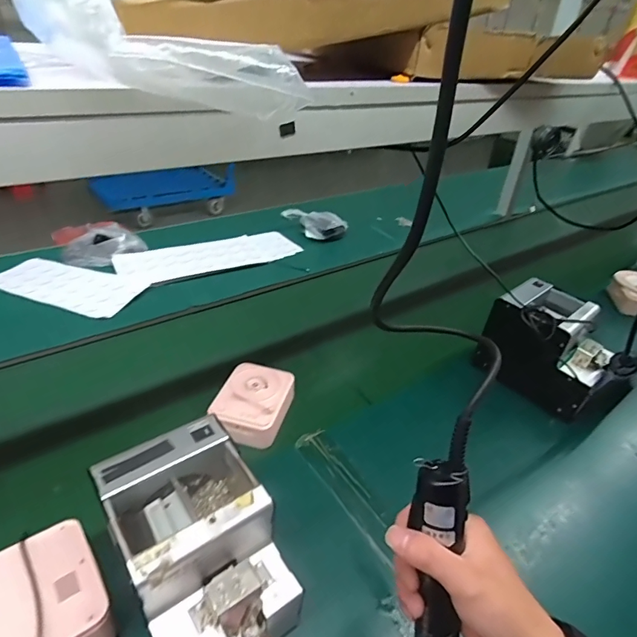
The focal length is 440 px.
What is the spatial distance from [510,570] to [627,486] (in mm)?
500

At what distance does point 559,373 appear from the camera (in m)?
0.68

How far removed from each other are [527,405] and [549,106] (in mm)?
460

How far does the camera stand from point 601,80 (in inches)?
27.11

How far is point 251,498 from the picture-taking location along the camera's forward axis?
0.39 meters

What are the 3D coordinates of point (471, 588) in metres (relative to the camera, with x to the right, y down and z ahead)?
(0.106, 0.187, 0.305)

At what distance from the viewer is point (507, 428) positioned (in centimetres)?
77.3

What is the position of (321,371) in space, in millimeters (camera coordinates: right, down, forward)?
(6, 96, 803)

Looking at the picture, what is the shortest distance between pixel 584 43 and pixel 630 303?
0.67 m

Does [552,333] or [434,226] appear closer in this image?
[552,333]

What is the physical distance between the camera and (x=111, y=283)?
94.0 cm

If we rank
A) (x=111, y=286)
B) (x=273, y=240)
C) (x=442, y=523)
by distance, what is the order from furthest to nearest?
(x=273, y=240) → (x=111, y=286) → (x=442, y=523)

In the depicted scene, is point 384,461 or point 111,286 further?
point 111,286

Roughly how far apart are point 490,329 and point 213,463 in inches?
20.50

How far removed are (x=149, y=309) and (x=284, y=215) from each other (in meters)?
0.52

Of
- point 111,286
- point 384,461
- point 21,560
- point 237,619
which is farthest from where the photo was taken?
point 111,286

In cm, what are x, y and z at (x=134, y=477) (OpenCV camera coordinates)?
(-16.7, 14.4, 39.9)

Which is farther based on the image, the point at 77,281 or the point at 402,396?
the point at 77,281

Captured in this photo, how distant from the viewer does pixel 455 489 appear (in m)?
0.32

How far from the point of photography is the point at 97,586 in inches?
16.01

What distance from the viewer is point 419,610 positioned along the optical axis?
0.34m

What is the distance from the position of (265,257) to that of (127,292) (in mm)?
336

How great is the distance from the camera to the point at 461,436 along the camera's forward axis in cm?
31.8
